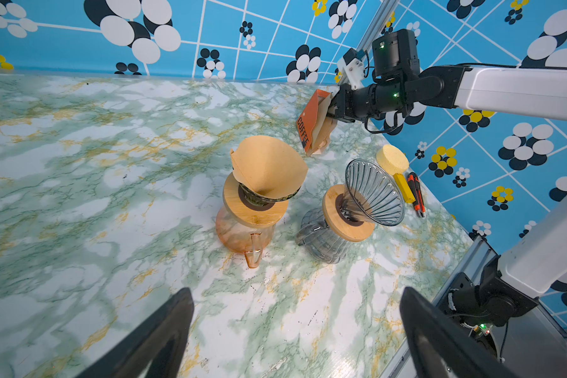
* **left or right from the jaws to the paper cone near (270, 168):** left
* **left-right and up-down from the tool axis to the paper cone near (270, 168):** left: 3.3cm, then down: 4.5cm
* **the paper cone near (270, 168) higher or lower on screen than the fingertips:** higher
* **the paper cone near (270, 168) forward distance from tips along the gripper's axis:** 22.9cm
